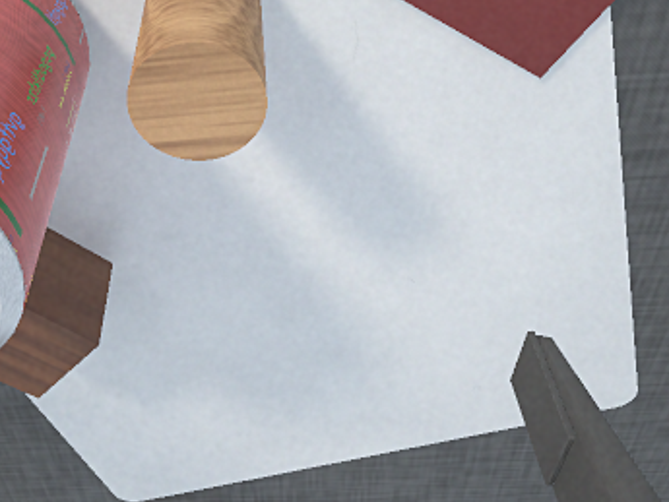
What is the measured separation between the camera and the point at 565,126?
284 mm

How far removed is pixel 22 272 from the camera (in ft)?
0.538

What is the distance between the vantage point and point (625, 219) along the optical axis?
319mm

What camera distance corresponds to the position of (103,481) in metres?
0.420

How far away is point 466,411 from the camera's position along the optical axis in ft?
1.314

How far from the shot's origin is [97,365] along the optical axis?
353mm

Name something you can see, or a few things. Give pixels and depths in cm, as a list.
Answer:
- cube (55, 318): 27.0 cm
- cylinder (200, 51): 17.5 cm

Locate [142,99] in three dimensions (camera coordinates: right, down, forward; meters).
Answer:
(-0.046, -0.037, 0.182)

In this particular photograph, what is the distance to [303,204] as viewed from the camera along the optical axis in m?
0.297

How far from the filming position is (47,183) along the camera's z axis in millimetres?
185

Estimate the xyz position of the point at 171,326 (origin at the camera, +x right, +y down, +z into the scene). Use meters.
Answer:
(-0.071, 0.033, 0.339)
